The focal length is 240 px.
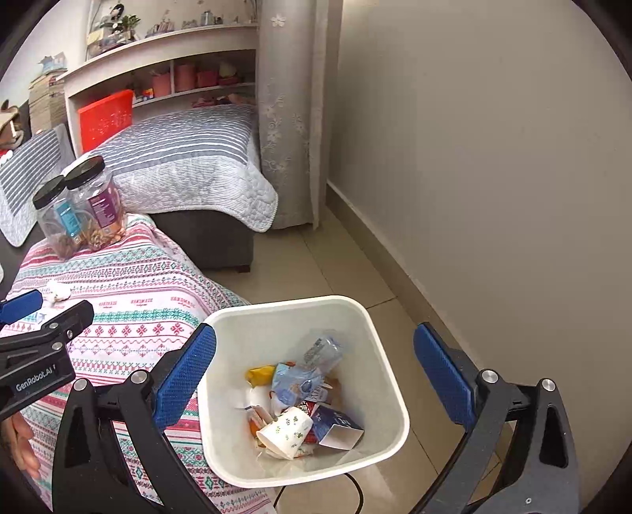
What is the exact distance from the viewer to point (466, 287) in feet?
1.47

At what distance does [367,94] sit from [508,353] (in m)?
0.76

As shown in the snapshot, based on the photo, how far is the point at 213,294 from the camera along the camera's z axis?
0.39 metres

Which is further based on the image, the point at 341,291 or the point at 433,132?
the point at 341,291

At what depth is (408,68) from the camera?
41.9 cm

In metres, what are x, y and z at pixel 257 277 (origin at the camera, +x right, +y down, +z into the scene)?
(-0.169, 0.054, 0.683)

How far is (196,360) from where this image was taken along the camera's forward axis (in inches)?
3.42

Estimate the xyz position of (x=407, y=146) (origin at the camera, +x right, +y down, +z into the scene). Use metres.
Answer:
(0.222, -0.273, 0.520)

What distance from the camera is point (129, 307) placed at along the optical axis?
0.904ft

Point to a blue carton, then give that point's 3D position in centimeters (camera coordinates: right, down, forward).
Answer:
(336, 429), at (3.0, 25.9, 30.2)

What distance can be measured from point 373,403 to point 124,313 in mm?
376

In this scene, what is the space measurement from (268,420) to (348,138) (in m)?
0.81

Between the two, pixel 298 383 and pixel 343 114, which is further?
pixel 343 114

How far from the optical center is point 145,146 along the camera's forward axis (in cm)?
41.0

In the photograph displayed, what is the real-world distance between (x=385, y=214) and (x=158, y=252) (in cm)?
57.6

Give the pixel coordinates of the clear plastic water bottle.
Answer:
(322, 352)

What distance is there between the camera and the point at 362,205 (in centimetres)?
76.9

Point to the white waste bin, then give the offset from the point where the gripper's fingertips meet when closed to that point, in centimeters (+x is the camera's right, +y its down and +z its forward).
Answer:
[389,380], offset (8.4, 10.5, 12.0)

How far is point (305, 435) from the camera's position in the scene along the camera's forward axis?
1.087ft

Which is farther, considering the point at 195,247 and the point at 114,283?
the point at 195,247

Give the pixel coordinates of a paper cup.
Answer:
(286, 433)
